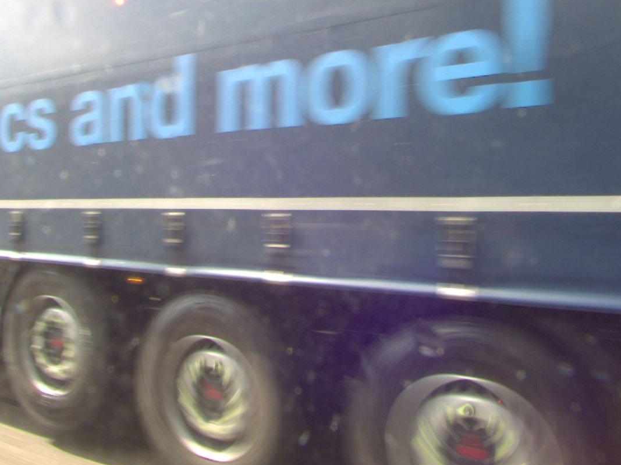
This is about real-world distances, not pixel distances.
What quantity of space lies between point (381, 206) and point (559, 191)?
25.7 inches

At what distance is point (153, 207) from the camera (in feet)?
9.49

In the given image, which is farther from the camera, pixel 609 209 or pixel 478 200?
pixel 478 200

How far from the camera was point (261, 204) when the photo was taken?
2465 millimetres

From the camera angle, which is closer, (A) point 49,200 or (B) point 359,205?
(B) point 359,205

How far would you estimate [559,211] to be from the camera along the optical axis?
1.80m

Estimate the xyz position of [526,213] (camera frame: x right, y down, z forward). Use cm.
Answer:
(71, -6, 188)

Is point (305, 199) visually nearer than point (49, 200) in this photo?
Yes

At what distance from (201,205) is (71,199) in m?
1.09

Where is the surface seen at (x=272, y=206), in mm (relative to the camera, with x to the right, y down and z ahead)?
(-165, -114, 2447)

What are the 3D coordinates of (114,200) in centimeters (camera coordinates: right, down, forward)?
(-106, -17, 307)

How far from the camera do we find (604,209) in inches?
70.1

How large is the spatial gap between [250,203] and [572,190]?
4.28 feet

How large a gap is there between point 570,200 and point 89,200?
247cm

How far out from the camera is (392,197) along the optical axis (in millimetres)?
2142

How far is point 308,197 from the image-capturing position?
7.87ft

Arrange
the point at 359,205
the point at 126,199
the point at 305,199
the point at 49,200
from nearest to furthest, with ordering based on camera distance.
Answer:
the point at 359,205
the point at 305,199
the point at 126,199
the point at 49,200

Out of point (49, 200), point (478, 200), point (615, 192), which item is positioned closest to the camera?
point (615, 192)

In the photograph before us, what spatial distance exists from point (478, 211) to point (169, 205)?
59.9 inches

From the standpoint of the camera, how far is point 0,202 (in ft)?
11.9

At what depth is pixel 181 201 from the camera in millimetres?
2745

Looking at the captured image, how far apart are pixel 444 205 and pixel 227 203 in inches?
39.1

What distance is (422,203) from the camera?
81.0 inches
